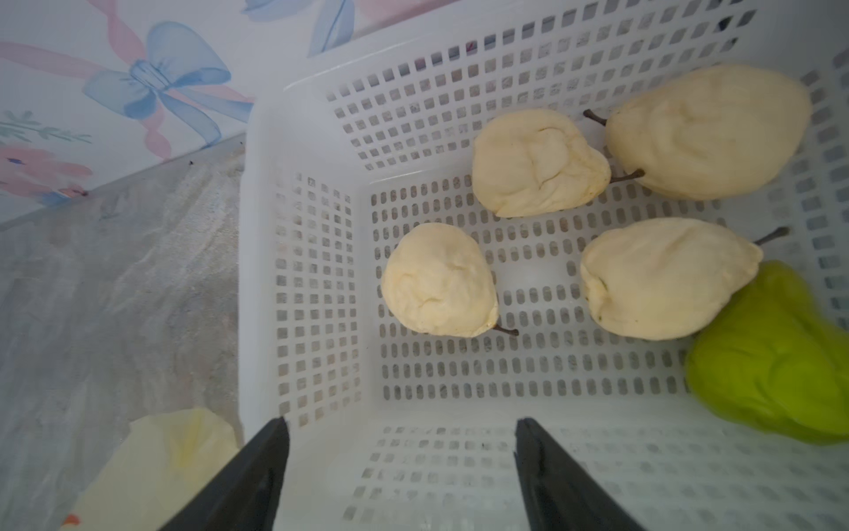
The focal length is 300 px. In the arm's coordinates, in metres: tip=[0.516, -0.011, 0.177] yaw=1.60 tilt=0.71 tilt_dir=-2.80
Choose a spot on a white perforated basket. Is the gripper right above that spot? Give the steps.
White perforated basket: pixel (312, 276)
Spot straight below the gripper: (455, 374)
Error right in the image: about -0.096 m
Error up in the image: about 0.068 m
Image right, in the arm's axes = (cos(yaw), sin(yaw)) = (cos(1.60), sin(1.60)) = (-0.029, 1.000)
Image up, in the arm's axes = (-sin(yaw), cos(yaw)) = (-1.000, -0.029)
Move = error right * image right + error up * image up = -0.096 * (-0.029, 1.000) + 0.068 * (-1.000, -0.029) = (-0.065, -0.098) m
Target = tip + move = (0.516, -0.011) + (-0.065, -0.098) = (0.451, -0.109) m
Distance to move = sqrt((-0.065)^2 + (-0.098)^2) = 0.118 m
Lined up (within 0.02 m)? 0.118 >= 0.02, so no
